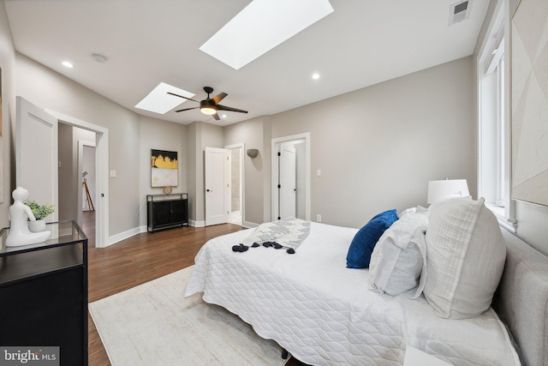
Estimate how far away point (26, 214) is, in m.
1.193
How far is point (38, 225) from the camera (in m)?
1.273
